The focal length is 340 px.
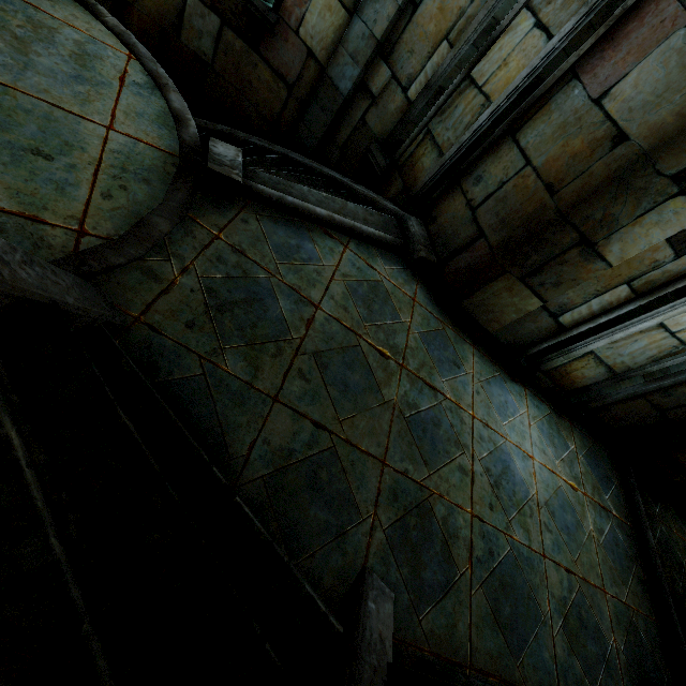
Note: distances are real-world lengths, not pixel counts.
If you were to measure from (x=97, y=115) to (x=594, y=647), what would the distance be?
5745 millimetres

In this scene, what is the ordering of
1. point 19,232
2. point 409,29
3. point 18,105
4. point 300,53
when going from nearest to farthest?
point 19,232 → point 18,105 → point 409,29 → point 300,53

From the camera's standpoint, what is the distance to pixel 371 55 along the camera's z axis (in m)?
4.34

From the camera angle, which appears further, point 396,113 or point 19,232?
point 396,113

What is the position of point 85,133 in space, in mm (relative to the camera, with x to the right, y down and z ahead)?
(-1760, -1431, 2342)

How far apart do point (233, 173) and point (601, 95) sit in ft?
9.88

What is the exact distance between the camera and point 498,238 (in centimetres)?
338

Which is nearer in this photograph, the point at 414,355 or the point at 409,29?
the point at 414,355

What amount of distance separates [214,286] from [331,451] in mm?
1389

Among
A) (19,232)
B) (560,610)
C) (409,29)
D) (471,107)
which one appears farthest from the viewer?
(409,29)

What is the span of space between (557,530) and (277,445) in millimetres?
3028

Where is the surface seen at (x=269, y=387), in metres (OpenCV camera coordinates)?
(-0.49, 0.29, 2.27)

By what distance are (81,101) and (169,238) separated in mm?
1217

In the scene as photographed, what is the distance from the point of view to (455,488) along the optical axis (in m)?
2.81

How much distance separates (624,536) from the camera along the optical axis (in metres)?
4.00

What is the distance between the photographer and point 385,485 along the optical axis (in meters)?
2.44

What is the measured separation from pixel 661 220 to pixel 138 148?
4058 millimetres

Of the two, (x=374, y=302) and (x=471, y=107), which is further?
(x=471, y=107)

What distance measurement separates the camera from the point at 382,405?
2.77 meters

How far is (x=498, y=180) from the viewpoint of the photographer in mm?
3432

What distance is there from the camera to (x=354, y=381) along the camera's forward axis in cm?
271

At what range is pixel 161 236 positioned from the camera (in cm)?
229

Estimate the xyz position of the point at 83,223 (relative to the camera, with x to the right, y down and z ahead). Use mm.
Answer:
(-1557, -716, 2055)
